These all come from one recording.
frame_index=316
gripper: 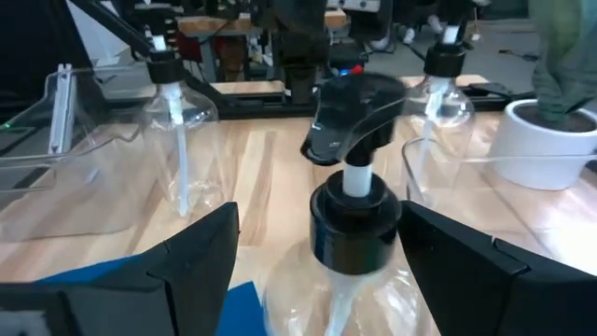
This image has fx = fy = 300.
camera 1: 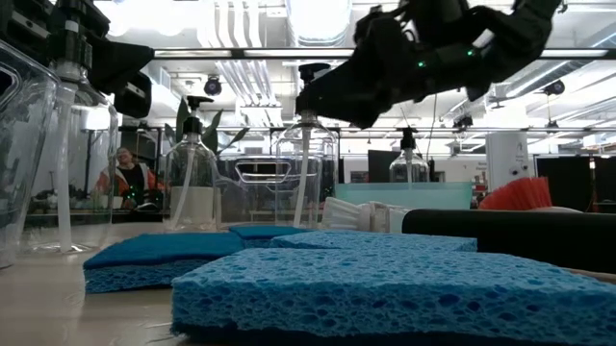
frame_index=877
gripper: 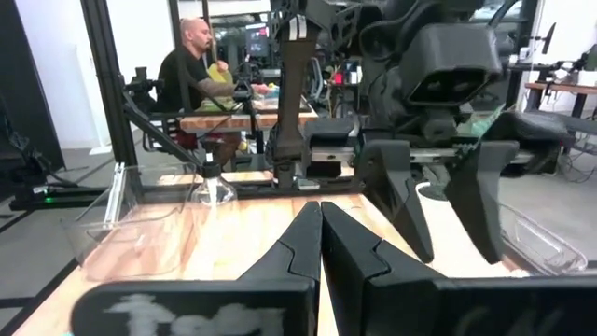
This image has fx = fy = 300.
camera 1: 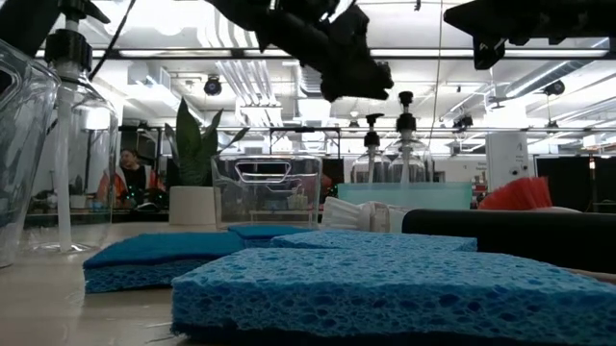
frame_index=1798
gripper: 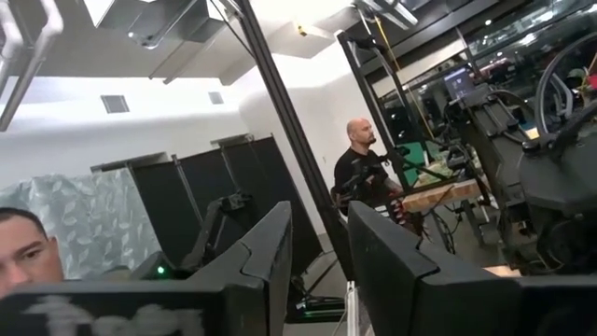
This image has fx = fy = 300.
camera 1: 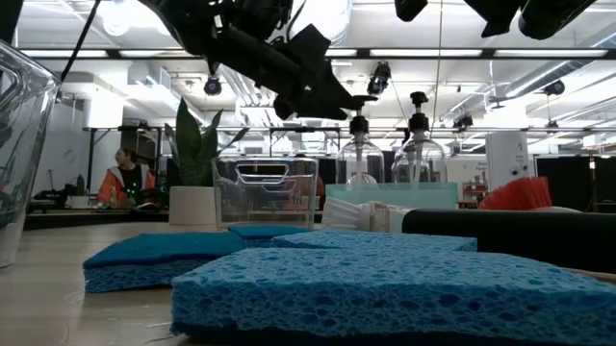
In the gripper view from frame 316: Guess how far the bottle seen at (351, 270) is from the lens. 3.9 inches
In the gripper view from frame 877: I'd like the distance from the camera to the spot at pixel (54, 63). 137.3 inches
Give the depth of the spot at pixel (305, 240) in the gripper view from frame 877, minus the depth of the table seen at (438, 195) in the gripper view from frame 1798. -59.7 inches
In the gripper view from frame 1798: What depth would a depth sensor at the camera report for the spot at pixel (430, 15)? 188.3 inches
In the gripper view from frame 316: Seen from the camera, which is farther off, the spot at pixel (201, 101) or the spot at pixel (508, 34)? the spot at pixel (508, 34)
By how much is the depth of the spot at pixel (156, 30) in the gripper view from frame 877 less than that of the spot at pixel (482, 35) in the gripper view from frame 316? 23.9 inches
